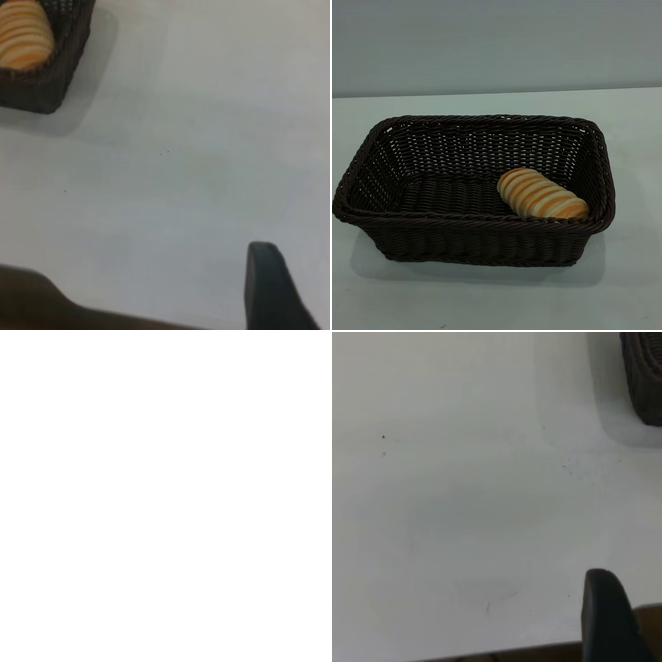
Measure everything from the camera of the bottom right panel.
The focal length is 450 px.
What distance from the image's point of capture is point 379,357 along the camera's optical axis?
52.4 centimetres

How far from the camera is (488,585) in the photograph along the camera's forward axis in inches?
16.61

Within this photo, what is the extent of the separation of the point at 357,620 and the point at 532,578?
0.535ft

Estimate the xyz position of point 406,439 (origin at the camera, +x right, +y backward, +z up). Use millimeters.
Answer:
(-96, -483, 62)

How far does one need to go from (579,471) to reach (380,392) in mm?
237

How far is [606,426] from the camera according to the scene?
1.623 ft

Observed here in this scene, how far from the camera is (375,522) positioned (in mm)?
444

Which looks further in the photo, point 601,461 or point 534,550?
point 601,461

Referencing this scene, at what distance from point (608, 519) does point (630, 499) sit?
0.03 m

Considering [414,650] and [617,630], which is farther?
[414,650]

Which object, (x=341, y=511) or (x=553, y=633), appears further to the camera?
(x=341, y=511)

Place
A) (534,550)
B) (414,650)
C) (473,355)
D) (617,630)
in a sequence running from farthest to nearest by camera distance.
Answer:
(473,355) > (534,550) > (414,650) > (617,630)

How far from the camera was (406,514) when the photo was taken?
1.472 ft

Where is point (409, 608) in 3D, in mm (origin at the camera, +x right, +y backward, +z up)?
(-79, -412, -102)

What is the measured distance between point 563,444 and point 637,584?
0.16 m

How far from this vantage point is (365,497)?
455 mm

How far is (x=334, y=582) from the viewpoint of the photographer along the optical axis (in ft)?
1.38

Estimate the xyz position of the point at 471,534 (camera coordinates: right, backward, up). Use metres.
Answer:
(-0.026, -0.442, -0.037)

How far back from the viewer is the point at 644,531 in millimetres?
446

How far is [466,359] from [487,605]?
0.28 metres

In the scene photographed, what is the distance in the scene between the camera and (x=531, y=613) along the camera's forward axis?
412 millimetres

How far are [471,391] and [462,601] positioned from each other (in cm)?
23.6

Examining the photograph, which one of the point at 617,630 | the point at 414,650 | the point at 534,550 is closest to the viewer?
the point at 617,630
